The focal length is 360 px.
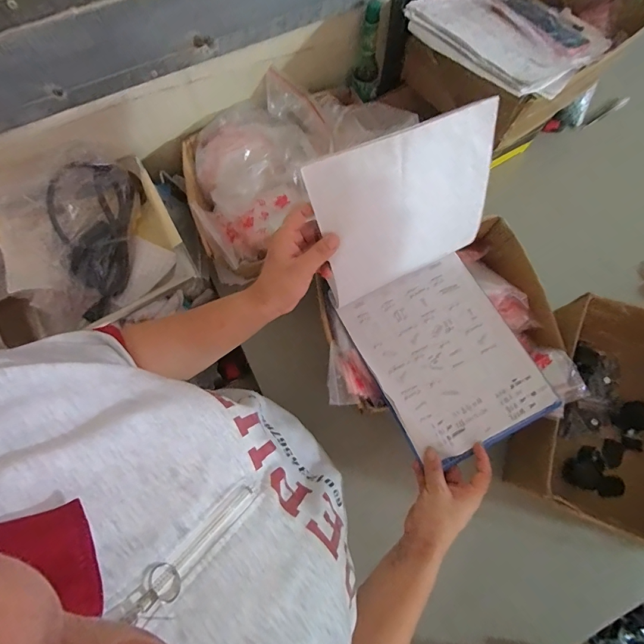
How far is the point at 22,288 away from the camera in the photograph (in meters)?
0.539

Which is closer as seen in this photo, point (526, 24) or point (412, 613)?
point (412, 613)

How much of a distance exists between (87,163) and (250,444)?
0.551 metres

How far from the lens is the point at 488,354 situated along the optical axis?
0.517 metres

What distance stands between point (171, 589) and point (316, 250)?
1.028ft

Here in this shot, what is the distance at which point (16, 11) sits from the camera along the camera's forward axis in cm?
40.5

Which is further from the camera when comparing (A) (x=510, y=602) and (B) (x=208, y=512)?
(A) (x=510, y=602)

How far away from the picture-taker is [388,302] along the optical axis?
1.799 ft

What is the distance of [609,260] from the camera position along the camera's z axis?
729mm

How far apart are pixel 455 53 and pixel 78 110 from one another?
0.550 meters

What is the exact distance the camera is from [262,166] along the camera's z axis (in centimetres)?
62.0

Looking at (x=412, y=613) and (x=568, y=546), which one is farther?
(x=568, y=546)

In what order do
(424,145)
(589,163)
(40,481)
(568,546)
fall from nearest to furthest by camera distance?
(40,481)
(424,145)
(568,546)
(589,163)

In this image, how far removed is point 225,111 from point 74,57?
224mm

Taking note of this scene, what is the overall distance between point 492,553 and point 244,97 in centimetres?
88.8

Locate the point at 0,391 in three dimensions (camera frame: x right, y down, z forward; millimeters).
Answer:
(-197, 43, 220)

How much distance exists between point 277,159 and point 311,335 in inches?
12.51

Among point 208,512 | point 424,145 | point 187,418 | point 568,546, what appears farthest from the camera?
point 568,546

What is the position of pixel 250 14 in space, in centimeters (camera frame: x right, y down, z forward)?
(-10.3, -44.1, 51.4)

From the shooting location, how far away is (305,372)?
2.131 feet

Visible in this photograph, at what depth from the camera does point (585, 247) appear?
0.747 m

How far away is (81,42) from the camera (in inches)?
18.12

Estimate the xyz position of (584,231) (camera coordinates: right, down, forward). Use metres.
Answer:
(0.551, -0.190, 0.752)
